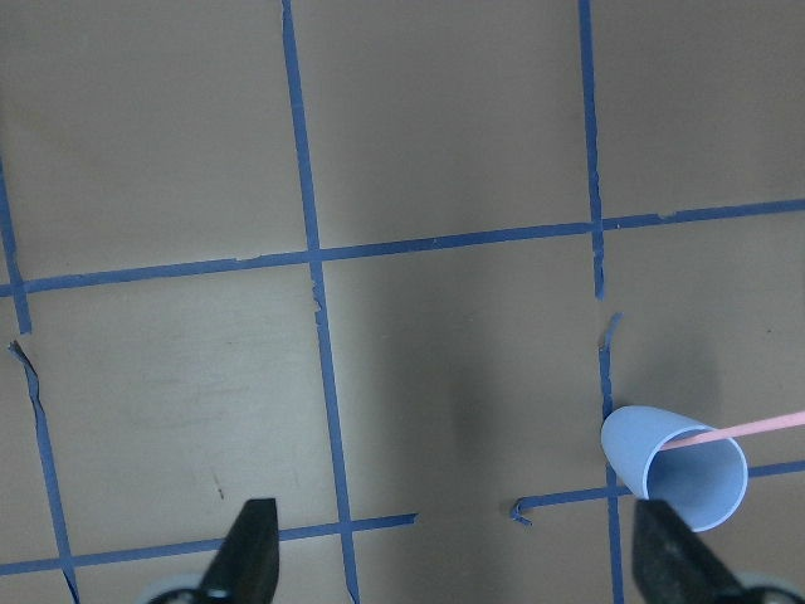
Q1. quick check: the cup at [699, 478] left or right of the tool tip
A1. right

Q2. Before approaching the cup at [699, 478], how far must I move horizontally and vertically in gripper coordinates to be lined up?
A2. Right by 21.7 cm; down by 11.3 cm

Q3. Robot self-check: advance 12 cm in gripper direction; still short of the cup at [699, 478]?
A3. Yes

